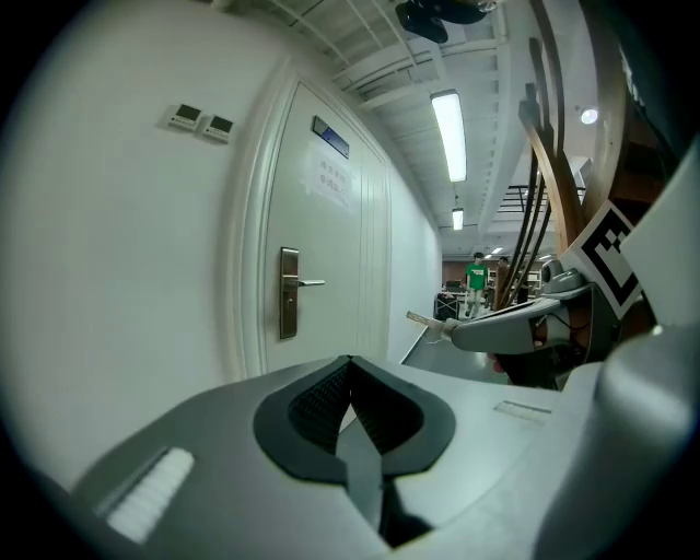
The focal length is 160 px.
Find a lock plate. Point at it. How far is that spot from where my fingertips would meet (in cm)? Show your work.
Where the fingertips would meet: pixel (361, 354), depth ≈ 11.0 cm
Lock plate: pixel (288, 292), depth ≈ 55.7 cm
Forward = object depth - fingertip depth = 55.7 - 11.0 = 44.7 cm
Right of the fingertips ≈ -22.5 cm
Down from the fingertips ≈ -0.4 cm
Distance = √(forward² + right² + down²) = √(44.7² + (-22.5)² + (-0.4)²) = 50.0 cm
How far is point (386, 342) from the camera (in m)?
1.223
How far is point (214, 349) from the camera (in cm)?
35.9
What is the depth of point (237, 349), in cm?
40.9
